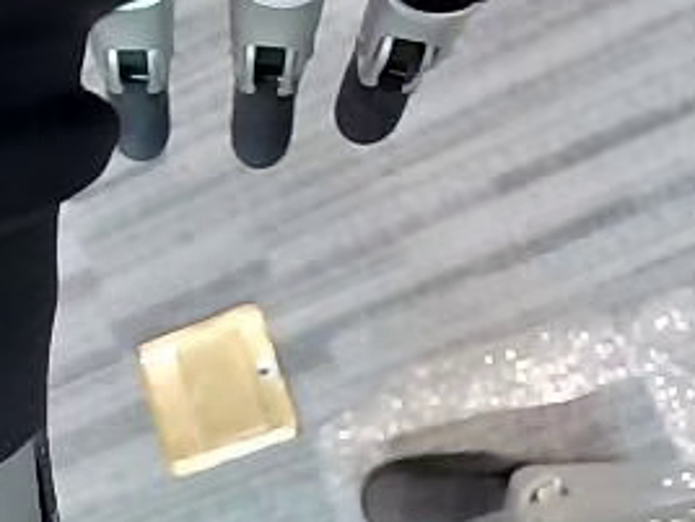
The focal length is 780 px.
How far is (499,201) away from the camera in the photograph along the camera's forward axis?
65.2cm

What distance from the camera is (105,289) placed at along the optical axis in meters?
0.658

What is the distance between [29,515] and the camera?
0.079 metres

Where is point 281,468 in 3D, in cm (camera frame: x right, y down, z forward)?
(-5.1, 16.2, 60.9)

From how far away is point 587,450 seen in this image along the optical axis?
23.80 inches

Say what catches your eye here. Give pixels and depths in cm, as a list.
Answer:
- brass floor plate (216, 385): 62.4 cm

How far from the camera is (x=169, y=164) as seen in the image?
0.685 m

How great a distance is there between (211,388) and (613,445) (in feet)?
0.971

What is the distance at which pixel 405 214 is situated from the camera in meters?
0.654

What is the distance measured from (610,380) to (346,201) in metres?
0.237

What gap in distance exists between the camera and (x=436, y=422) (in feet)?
2.007

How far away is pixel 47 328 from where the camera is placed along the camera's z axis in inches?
2.97

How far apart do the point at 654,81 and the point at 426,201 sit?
186mm

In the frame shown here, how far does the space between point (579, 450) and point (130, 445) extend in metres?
0.340

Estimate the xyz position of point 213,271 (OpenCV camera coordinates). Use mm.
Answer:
(-112, 7, 654)
